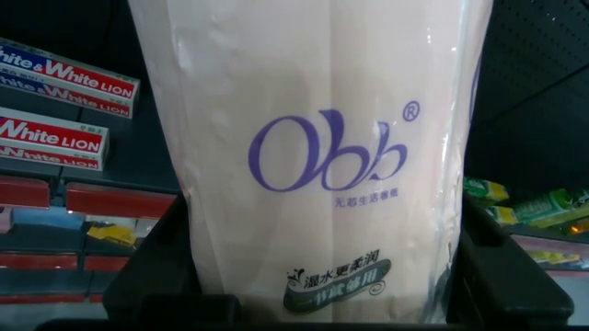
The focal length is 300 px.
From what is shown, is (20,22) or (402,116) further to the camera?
(20,22)

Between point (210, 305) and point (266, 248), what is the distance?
0.017 m

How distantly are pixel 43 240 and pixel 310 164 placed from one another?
790 mm

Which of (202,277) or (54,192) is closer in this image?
(202,277)

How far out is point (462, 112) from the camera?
67mm

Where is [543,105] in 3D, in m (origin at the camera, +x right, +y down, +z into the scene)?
(0.509, -0.120, 0.611)

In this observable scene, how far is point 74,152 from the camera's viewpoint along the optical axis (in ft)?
1.041

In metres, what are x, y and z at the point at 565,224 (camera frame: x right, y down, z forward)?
(0.608, 0.134, 0.672)

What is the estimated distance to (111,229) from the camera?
0.689 m

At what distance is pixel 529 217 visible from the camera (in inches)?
25.48

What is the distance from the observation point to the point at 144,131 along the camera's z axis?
40.3 centimetres

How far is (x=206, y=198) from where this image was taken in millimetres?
69

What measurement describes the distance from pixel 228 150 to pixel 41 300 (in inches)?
35.45

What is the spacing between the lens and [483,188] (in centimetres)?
65.0

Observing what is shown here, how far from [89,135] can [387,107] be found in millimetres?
357

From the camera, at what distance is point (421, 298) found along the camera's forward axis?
7.8 centimetres

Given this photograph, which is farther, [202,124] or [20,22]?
[20,22]

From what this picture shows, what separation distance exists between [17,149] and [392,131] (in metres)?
0.383

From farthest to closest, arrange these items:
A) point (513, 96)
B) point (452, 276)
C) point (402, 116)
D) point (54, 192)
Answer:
point (513, 96) → point (54, 192) → point (452, 276) → point (402, 116)

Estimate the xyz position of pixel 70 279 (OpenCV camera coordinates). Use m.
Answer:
(-0.504, 0.261, 0.691)

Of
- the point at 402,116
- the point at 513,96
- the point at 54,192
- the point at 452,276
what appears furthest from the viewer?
the point at 513,96

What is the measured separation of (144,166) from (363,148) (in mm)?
378

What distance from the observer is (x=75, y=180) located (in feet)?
1.123
